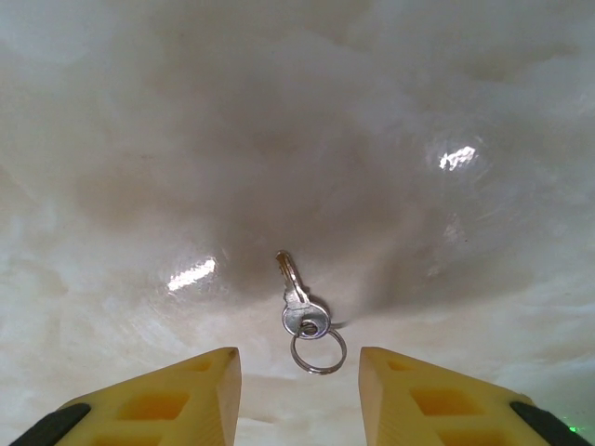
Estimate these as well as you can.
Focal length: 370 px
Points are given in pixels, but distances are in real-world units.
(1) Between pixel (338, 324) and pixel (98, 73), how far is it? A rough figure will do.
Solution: 9 centimetres.
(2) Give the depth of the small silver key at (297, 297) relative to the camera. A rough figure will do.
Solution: 10 centimetres.
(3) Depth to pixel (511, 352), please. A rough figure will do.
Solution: 11 centimetres.
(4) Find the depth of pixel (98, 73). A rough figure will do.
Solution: 8 centimetres.
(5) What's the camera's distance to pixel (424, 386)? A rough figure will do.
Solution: 7 centimetres.
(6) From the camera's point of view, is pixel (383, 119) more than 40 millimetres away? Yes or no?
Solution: Yes.
